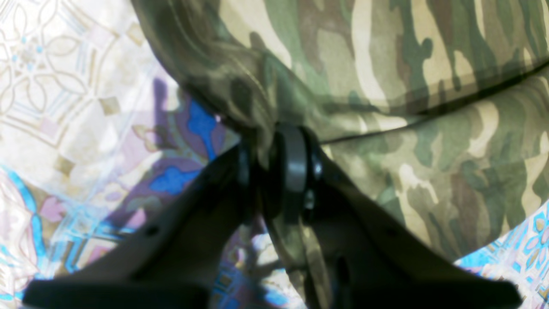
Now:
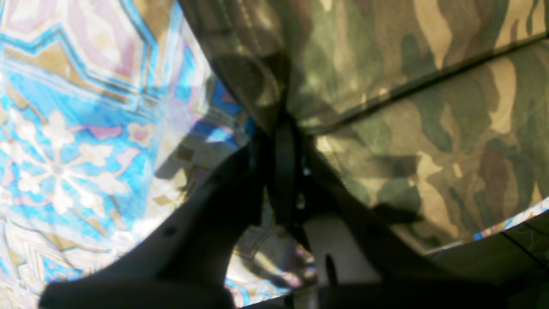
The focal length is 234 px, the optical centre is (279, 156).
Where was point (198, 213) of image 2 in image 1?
on the gripper
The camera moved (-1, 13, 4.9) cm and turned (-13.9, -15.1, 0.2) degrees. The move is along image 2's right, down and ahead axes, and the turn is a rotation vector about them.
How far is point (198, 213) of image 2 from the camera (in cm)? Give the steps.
In image 1: it moves with the camera, so can't triangulate
Depth by eye ≈ 6.8 cm
